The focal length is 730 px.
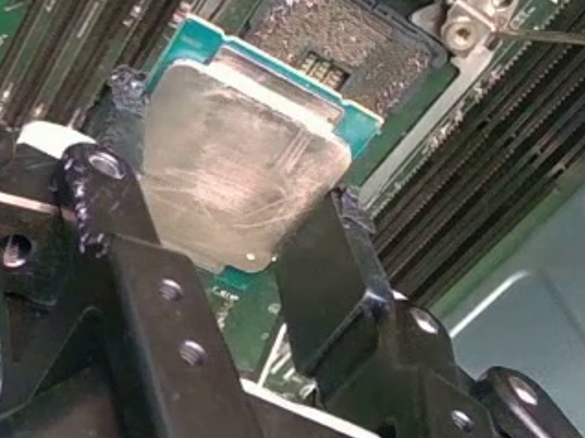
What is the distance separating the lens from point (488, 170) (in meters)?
0.230

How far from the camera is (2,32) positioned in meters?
0.173

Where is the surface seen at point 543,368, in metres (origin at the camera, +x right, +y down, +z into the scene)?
(0.071, 0.043, 0.222)

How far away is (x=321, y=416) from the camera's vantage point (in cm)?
9.1

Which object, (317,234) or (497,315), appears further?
(497,315)

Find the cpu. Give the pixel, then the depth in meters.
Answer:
(245, 168), 0.145 meters

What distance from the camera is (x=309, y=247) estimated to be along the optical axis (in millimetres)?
149

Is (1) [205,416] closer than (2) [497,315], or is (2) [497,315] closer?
(1) [205,416]

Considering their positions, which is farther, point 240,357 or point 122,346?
point 240,357

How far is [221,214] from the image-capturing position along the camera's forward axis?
5.96 inches

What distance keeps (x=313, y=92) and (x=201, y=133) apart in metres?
0.023

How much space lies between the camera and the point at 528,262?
0.244 meters

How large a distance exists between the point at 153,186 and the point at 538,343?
0.445ft

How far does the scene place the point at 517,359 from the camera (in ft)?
0.758

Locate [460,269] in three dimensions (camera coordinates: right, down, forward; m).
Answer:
(0.054, 0.017, 0.250)

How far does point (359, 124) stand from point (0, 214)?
0.248 feet

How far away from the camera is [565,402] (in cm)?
21.1
